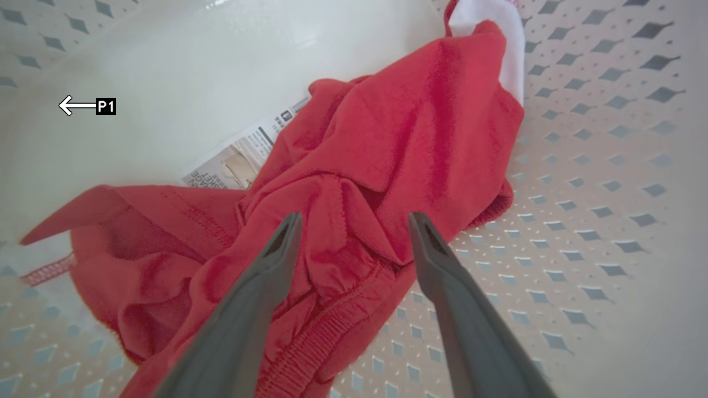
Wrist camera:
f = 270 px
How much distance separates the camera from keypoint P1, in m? 0.112
